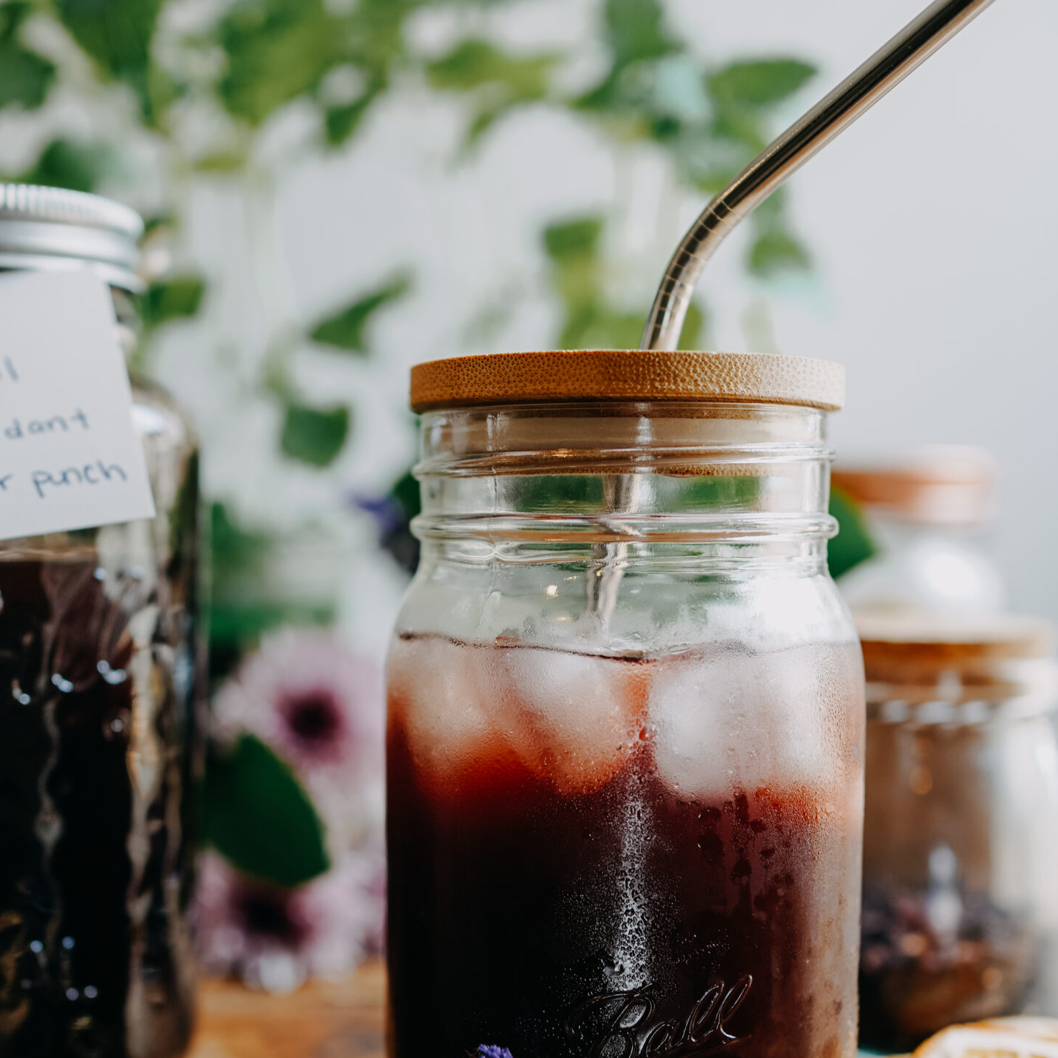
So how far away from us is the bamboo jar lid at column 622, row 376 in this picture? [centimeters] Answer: The bamboo jar lid at column 622, row 376 lies at roughly 39.1cm from the camera.
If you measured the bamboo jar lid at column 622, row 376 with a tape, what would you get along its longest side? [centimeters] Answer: At full length, the bamboo jar lid at column 622, row 376 measures close to 8.5cm.
